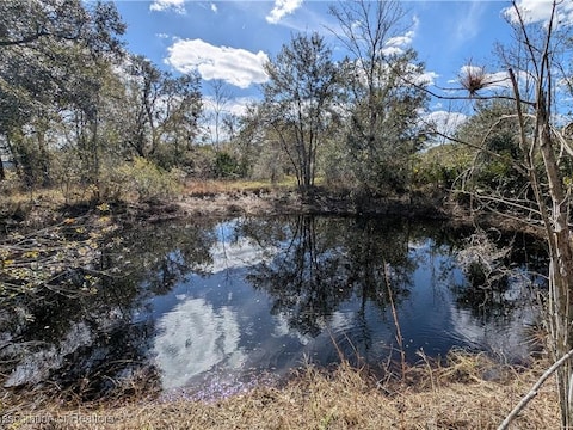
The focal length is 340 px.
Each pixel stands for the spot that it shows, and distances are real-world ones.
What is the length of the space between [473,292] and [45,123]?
10054 mm

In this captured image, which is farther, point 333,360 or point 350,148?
point 350,148

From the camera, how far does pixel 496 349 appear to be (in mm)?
4455

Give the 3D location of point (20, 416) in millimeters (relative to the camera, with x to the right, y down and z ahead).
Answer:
(-1937, 1480, 2734)

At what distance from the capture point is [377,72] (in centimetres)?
1517

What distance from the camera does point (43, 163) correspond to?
12.2 meters

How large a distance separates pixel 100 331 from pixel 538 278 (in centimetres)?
829

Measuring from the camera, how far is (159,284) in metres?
7.74

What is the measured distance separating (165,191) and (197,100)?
11.4 metres

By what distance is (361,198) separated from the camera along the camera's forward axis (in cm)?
1580

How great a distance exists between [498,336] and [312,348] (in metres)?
2.74

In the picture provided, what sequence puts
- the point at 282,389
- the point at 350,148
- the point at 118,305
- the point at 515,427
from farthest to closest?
the point at 350,148 > the point at 118,305 > the point at 282,389 > the point at 515,427

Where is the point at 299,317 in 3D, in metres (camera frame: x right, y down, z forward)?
(0.24, 1.77, 5.97)

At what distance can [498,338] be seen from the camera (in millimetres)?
4721

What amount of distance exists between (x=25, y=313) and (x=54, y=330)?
73 centimetres

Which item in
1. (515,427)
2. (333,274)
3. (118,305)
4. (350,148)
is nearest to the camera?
(515,427)

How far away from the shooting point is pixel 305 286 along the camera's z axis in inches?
292

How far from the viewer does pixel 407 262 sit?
28.6 feet

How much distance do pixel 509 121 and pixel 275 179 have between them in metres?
20.4

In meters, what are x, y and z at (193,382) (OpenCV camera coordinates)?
(-1.10, 2.02, 4.28)

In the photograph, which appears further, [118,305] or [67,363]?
[118,305]

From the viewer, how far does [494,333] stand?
487 centimetres
